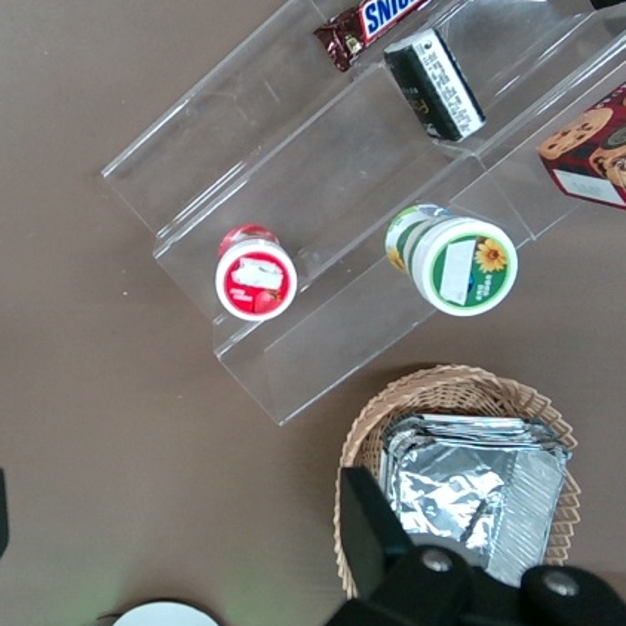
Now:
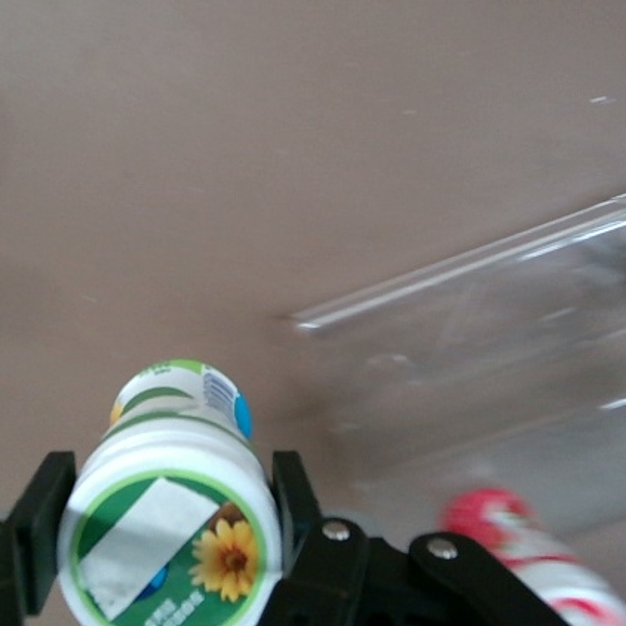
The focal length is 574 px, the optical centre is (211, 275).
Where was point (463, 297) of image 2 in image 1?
[218, 110]
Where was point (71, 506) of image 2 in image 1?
moved
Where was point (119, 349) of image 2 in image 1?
out of view
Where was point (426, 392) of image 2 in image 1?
[221, 191]
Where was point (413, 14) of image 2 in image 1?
out of view
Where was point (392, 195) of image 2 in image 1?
[135, 54]
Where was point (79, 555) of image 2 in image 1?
moved
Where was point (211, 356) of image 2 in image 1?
[59, 220]
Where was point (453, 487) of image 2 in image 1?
hidden
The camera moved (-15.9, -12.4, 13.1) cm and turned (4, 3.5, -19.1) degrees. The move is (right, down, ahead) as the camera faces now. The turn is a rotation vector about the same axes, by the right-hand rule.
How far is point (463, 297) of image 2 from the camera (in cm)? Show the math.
Match in image 1: (218, 110)
Lens distortion: small
With the camera's turn undone = (218, 110) rotated by (-4, -3.5, 19.1) degrees = (230, 157)
Disparity in x = 230 - 463 = -233 px
Pixels from centre = 230 - 211 = 19 px
Depth = (focal length * move right - pixels from centre * move ahead) / disparity = (574 * (-15.9) - 19 * 13.1) / (-233) = (-9126.6 - 248.9) / (-233) = -9375.5 / (-233) = 40.2 cm
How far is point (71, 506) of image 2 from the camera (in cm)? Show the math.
Match in image 1: it moved, so can't triangulate
Estimated depth: about 13.1 cm
